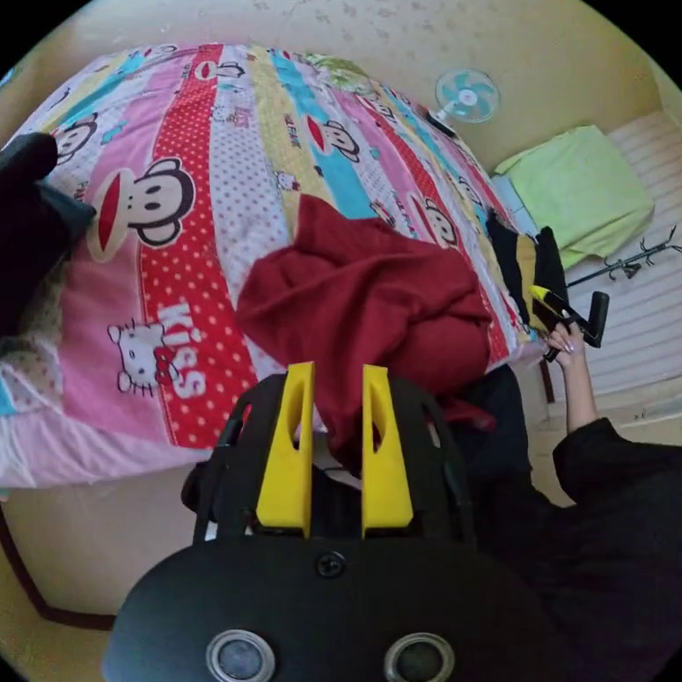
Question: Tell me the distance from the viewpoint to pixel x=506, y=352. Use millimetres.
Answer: About 529 mm.

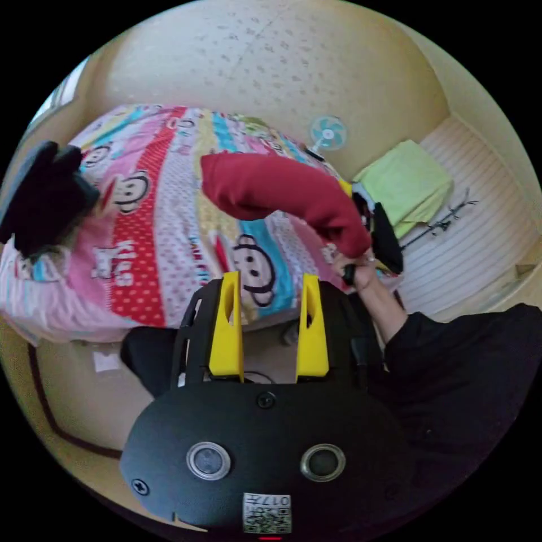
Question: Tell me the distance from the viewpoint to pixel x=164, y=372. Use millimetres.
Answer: About 189 mm.

